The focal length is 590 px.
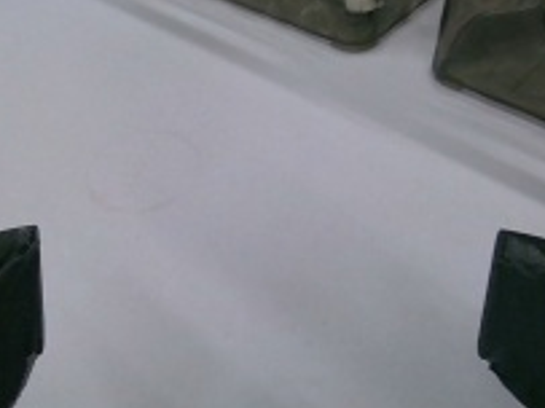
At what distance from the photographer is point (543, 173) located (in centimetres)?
18.0

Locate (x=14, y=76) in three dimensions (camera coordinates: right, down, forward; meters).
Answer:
(-0.108, -0.054, 0.235)

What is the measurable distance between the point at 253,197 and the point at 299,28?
0.310ft

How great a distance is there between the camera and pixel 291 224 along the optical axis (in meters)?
0.173

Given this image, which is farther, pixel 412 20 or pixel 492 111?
pixel 412 20

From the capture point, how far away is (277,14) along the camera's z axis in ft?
0.807

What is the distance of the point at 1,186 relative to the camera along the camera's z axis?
0.191 meters

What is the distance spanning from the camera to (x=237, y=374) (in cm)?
14.2

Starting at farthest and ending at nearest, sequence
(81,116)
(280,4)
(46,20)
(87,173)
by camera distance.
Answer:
(46,20) → (280,4) → (81,116) → (87,173)

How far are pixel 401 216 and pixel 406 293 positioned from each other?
1.04 inches

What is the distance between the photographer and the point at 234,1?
0.258 metres

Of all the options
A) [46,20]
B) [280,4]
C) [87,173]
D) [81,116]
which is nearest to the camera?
[87,173]

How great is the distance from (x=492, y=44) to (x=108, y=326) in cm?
14.8

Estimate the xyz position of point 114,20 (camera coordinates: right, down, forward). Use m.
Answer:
(-0.072, -0.083, 0.259)

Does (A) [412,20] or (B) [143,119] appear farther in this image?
(A) [412,20]

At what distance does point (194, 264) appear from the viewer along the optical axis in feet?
0.540

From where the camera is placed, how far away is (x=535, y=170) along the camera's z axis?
7.10 inches

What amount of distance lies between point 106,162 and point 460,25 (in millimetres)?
126

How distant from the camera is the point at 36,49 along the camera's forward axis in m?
0.247

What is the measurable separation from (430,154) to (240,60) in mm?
85

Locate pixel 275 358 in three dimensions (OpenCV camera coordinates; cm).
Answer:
(0.0, 3.8, 14.4)

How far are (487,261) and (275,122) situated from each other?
82mm
